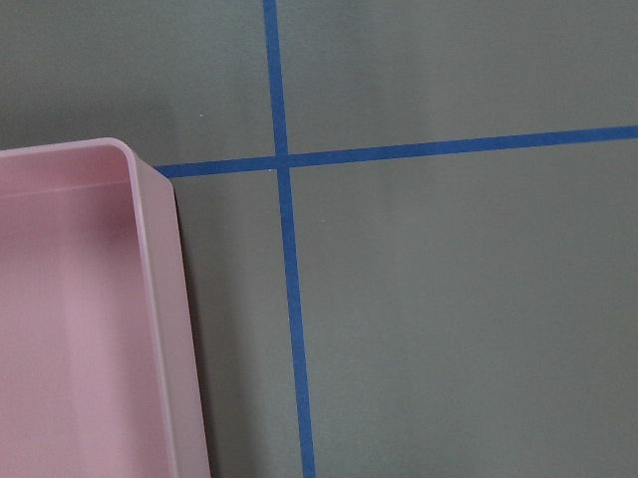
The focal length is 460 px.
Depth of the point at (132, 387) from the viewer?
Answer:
36.3 cm
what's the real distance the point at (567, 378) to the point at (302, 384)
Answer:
21.4 cm
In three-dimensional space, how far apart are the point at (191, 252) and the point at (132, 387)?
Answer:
11.7 cm
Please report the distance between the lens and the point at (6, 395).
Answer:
36.1 cm
